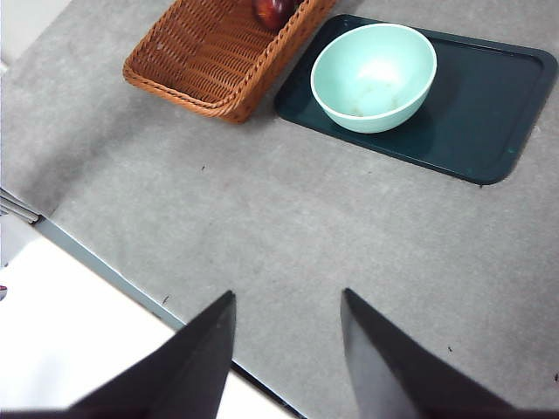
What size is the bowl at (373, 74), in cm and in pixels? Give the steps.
Actual size ≈ 12.1 cm
Edge pixels: (331, 118), (418, 32)
Apparent size = √((418 - 331)² + (118 - 32)²) = 122 px
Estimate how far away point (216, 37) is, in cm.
55.6
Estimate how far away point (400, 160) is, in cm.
40.3
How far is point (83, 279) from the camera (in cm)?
45.3
